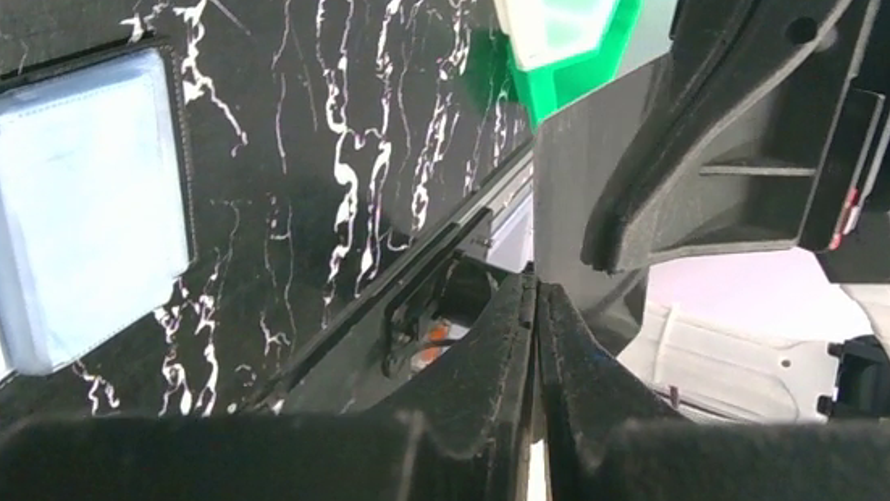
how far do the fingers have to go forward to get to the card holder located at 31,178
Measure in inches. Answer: 2.3 inches.
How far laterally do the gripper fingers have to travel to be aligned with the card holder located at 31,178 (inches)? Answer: 6.1 inches to the left.
